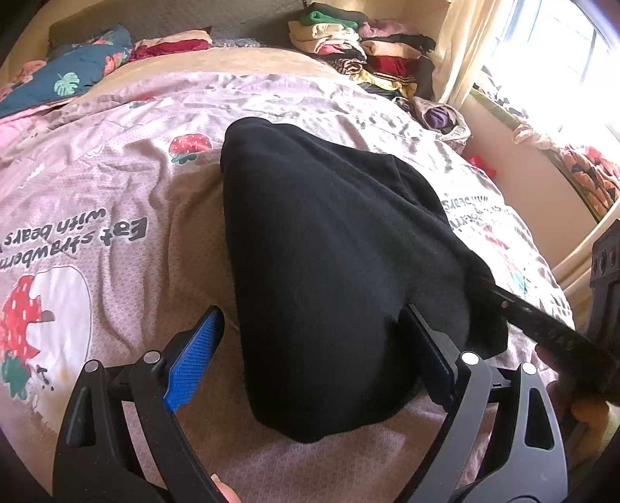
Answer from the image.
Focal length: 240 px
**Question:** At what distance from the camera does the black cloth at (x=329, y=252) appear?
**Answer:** about 117 mm

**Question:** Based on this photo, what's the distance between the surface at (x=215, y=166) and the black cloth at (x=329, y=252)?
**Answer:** about 181 mm

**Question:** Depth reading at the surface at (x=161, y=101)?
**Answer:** about 325 mm

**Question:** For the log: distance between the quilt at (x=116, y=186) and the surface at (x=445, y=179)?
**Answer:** about 446 mm

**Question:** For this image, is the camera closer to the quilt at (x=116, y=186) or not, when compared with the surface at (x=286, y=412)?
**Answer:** no

